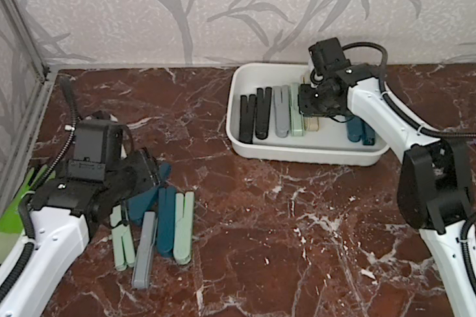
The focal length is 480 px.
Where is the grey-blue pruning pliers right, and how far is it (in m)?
(282, 97), 1.137 m
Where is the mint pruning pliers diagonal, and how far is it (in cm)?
(297, 124), 107.8 cm
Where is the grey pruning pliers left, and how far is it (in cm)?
(141, 273), 86.5 cm
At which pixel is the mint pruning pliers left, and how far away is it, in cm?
(124, 258), 88.8 cm
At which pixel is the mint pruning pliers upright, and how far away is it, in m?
(185, 204), 0.957 m
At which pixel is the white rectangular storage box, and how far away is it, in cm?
(265, 121), 108.5 cm
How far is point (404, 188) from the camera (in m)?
0.693
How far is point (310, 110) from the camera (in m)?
0.999
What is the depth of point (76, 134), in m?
0.634
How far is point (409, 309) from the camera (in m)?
0.853
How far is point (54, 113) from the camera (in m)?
1.151
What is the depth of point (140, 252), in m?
0.889
